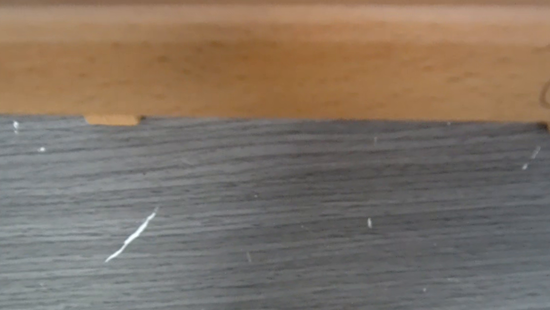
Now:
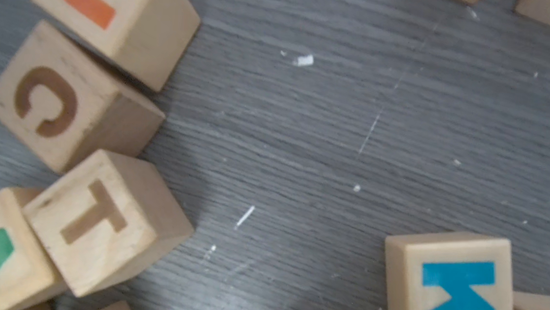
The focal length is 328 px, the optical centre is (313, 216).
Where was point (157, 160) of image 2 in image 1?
out of view
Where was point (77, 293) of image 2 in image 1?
out of view
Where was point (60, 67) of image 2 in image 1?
out of view
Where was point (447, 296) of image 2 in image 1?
out of view
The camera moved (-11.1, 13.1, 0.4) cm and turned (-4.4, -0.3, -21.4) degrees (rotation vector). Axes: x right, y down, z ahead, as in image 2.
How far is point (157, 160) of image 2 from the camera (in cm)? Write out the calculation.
Match in image 1: out of view, so can't triangulate
Depth by eye ≈ 11.9 cm
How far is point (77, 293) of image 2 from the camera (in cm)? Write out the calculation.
Match in image 1: out of view, so can't triangulate
Depth by eye ≈ 9.2 cm
